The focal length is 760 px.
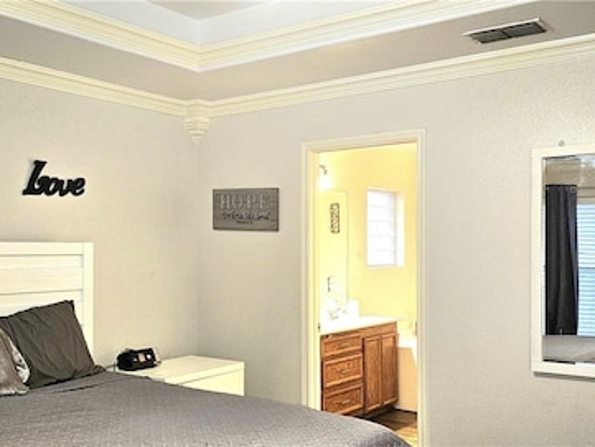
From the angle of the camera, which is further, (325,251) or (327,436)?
(325,251)

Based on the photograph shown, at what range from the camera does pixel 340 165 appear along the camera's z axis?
5647 mm

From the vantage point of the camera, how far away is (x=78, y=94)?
13.3 ft

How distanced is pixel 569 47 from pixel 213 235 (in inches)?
92.2

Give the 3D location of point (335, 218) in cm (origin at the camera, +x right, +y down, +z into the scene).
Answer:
(28, -4, 568)

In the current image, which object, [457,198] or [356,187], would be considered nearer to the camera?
[457,198]

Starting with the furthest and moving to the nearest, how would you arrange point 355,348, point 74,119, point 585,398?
point 355,348 > point 74,119 > point 585,398

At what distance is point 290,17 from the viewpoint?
354 centimetres

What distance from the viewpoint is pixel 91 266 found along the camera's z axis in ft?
13.2

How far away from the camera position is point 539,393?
11.6 feet

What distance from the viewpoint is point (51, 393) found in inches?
122

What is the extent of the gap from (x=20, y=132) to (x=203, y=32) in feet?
3.46

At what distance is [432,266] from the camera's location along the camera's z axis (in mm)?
3853

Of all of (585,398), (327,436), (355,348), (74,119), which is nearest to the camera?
(327,436)

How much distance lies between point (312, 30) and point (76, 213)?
1.62 m

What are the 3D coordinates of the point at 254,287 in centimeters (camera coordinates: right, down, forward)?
(-26, 39, 457)

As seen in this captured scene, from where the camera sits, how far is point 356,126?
4138 mm

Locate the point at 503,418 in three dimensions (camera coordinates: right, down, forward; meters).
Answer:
(0.97, 0.92, 3.63)

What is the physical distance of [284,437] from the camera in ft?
8.13

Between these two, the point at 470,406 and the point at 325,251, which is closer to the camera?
the point at 470,406

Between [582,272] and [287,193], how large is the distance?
5.60ft

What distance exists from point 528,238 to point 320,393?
163 centimetres

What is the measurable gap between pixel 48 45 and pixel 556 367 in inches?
107
